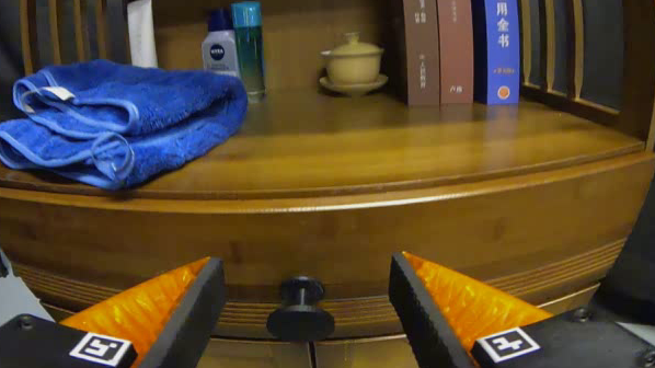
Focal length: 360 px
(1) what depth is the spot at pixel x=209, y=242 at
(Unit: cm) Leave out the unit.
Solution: 19.0
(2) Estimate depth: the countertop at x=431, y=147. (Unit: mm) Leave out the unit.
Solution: 245
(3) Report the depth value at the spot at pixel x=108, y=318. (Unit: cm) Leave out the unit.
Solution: 9.2
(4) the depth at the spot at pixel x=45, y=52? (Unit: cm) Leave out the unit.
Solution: 27.4
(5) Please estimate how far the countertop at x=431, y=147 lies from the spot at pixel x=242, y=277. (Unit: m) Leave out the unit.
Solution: 0.158
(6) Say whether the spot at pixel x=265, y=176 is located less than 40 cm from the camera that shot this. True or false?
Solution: True
